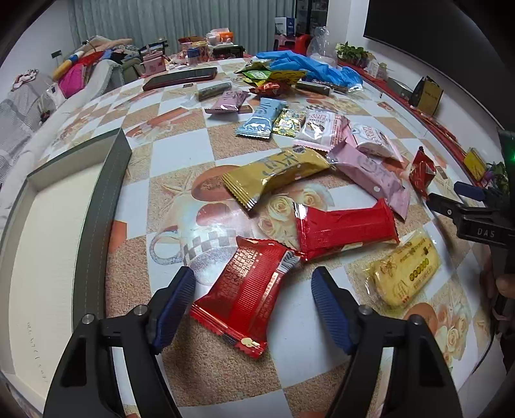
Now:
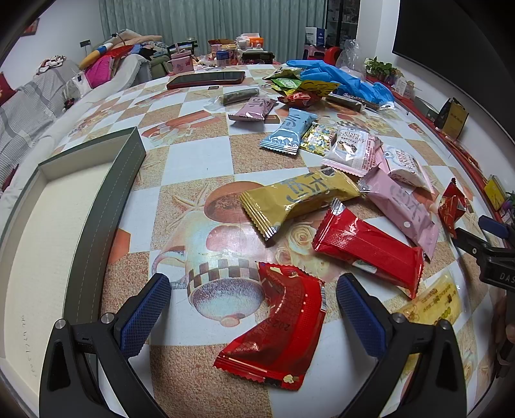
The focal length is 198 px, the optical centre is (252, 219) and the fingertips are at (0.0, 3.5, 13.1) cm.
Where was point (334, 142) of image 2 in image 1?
[303, 124]
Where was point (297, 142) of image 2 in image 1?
[270, 127]
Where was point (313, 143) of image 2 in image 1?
[284, 127]
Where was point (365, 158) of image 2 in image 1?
[332, 135]
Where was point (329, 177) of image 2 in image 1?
[300, 154]
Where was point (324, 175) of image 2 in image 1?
[295, 152]
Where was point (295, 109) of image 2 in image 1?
[266, 98]
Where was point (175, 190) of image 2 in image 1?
[163, 180]
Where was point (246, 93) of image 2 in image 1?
[219, 88]
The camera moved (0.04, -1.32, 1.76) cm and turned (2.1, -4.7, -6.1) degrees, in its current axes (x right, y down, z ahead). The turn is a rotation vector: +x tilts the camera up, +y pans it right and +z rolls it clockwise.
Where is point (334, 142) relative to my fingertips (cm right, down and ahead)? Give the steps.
In image 1: (303, 124)
Lens distortion: too large to triangulate
Depth ~ 17.8 cm
Right of the camera ~ 8.4 cm
Down from the camera ~ -7.8 cm
From the fingertips = (right, down, depth) - fingertips = (8.4, -7.8, 17.8) - (0.0, 3.5, 13.1) = (8.4, -11.3, 4.7) cm
Is that point where the fingertips would close? no
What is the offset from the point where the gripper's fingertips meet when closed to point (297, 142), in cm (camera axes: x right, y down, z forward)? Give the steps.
In image 1: (270, 127)
Lens distortion: small
Corrected for the turn = (270, 127) rotated by (-2.1, 4.7, 6.1) degrees = (295, 138)
Disparity in y = 138 - 142 = -4 px, too small to triangulate
Depth ~ 17.4 cm
Right of the camera ~ 4.3 cm
Down from the camera ~ -7.3 cm
From the fingertips = (right, down, depth) - fingertips = (4.3, -7.3, 17.4) - (0.0, 3.5, 13.1) = (4.3, -10.8, 4.3) cm
Is that point where the fingertips would close? no
